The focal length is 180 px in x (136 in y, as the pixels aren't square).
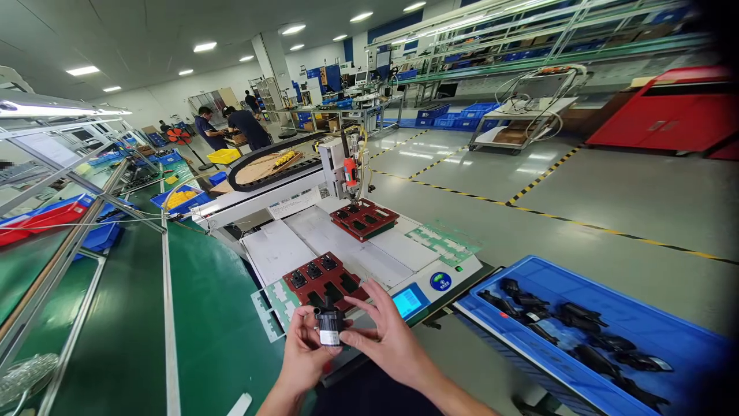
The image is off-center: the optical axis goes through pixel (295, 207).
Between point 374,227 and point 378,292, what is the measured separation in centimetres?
43.7

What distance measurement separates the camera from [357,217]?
764 millimetres

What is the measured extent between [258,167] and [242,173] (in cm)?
22.4

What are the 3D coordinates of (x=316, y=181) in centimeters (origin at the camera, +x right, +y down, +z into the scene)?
(10.1, -16.5, 88.3)

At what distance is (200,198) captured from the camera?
5.164ft

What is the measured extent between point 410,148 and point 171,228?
28.249 feet

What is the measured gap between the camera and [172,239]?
1.405m

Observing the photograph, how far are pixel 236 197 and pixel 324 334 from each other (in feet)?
1.982

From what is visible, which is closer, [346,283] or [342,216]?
[346,283]

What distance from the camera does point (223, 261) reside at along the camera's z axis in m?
1.043

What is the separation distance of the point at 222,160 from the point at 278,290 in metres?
2.721

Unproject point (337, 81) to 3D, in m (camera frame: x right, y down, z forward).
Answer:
(0.811, -3.259, 3.551)

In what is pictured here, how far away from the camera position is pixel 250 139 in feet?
9.677

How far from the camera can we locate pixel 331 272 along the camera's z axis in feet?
1.936

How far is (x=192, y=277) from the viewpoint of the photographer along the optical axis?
1004mm

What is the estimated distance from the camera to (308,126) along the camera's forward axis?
482.9 centimetres

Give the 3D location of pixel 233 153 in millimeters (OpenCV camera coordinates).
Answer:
(-957, -1107, 2810)

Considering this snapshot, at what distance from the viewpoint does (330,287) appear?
0.551 m

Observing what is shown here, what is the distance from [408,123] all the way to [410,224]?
14.973 feet
